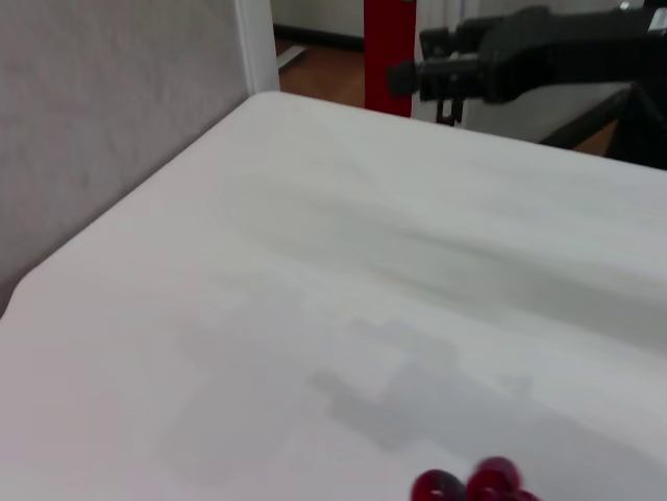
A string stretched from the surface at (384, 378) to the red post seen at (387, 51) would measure 139 centimetres.
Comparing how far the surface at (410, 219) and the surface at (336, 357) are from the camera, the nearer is the surface at (336, 357).
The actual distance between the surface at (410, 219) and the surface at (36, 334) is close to 34 centimetres.
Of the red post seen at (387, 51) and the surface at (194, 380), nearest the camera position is the surface at (194, 380).
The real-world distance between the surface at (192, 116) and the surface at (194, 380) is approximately 36 centimetres.
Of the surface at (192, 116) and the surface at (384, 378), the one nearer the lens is the surface at (384, 378).
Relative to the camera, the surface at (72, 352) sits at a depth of 51 centimetres.
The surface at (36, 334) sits 52 centimetres from the camera.
